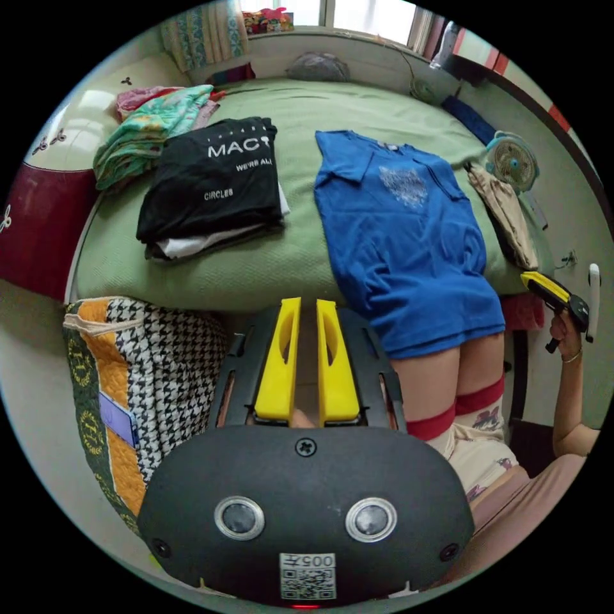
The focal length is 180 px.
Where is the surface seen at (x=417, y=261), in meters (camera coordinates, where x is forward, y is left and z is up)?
(0.350, -0.238, 0.110)

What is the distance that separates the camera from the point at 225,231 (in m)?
0.318

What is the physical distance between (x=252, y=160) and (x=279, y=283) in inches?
11.20

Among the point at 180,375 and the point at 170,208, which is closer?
the point at 170,208

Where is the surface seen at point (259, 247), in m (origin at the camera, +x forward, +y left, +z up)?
(0.340, 0.103, 0.129)

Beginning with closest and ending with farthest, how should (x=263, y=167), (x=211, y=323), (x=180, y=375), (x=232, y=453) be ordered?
(x=232, y=453) < (x=263, y=167) < (x=180, y=375) < (x=211, y=323)

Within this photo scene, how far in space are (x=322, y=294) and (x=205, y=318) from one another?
0.425 meters

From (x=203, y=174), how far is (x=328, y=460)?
1.519ft

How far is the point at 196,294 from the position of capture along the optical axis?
0.342 metres

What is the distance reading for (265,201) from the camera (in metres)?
0.303

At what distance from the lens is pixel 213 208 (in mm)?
292

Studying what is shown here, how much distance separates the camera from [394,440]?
0.048 meters

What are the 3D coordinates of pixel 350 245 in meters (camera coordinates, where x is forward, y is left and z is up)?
(0.350, -0.082, 0.136)

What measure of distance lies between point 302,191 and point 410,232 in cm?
26.4

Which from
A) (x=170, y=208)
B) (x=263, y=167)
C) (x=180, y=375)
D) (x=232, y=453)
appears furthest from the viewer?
(x=180, y=375)

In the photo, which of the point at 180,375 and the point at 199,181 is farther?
the point at 180,375

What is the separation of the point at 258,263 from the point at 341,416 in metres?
0.329

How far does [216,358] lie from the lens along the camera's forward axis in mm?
579

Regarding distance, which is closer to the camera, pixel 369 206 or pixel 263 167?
pixel 263 167

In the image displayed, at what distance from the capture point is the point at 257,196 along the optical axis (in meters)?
0.302

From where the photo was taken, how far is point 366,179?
1.189 feet

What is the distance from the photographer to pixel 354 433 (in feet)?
0.166

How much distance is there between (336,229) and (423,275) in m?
0.218
